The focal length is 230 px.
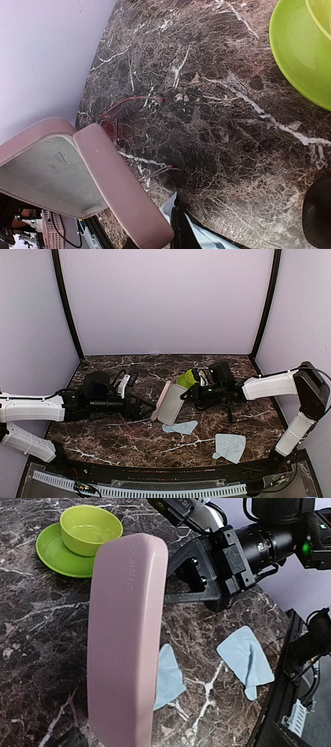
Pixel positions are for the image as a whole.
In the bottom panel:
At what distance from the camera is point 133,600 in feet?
0.428

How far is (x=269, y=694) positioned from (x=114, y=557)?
1.278ft

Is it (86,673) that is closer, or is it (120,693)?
(120,693)

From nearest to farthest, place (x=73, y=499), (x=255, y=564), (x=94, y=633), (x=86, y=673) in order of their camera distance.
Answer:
(x=94, y=633)
(x=255, y=564)
(x=86, y=673)
(x=73, y=499)

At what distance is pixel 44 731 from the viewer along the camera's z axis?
204mm

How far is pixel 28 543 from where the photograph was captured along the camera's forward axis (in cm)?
32.8

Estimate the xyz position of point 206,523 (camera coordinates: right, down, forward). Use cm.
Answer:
(4.4, -10.6, 22.2)

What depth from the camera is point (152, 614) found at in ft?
0.423

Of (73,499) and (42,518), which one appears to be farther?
(73,499)

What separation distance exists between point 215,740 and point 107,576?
271 millimetres

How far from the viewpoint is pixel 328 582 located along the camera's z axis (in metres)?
0.557

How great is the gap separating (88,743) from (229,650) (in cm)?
29.2

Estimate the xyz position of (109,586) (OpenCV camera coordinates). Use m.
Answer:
(-0.038, -0.024, 0.147)

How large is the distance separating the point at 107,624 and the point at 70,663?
5.82 inches

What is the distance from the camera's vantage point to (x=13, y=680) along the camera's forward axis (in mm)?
215

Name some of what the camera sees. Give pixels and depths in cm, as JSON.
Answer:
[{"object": "green saucer", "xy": [50, 554], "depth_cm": 32.6}]

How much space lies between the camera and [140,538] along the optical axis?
5.00 inches

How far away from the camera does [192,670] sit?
34.5 cm
